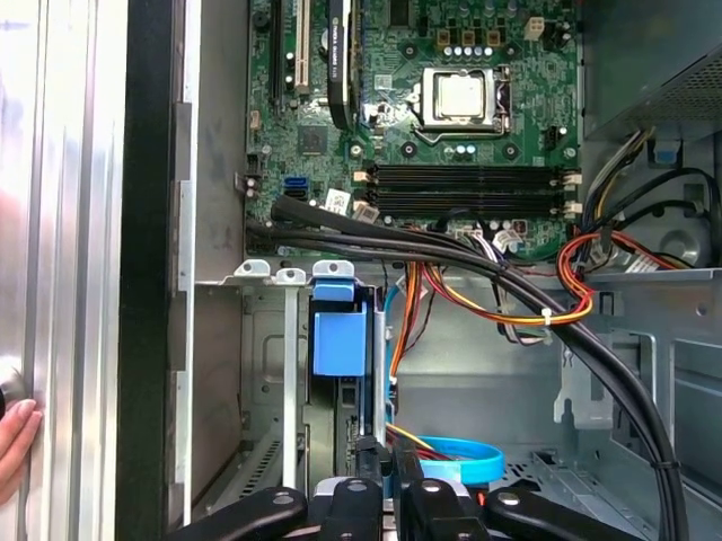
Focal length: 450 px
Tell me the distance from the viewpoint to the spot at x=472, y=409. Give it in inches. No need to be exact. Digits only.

13

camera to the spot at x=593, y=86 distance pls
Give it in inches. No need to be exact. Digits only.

13

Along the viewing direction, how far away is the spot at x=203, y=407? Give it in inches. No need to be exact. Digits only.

10

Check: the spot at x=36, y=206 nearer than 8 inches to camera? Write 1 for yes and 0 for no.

0

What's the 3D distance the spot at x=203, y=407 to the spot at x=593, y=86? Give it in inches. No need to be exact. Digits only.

14

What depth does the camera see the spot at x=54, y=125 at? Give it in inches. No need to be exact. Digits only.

14

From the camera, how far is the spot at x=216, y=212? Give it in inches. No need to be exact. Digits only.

11

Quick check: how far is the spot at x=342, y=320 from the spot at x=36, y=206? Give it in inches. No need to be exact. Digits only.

12

